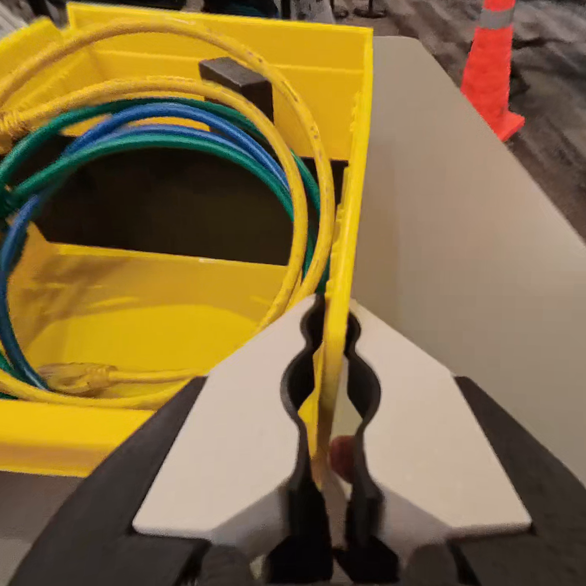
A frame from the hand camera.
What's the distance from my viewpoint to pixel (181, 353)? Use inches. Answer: approx. 8.9 in
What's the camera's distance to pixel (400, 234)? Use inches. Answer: approx. 12.1 in
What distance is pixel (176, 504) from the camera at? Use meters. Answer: approx. 0.066 m
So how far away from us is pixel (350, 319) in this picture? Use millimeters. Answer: approx. 119 mm
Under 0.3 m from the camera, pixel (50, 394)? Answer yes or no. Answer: yes
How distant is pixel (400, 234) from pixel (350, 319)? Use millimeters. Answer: approx. 204 mm
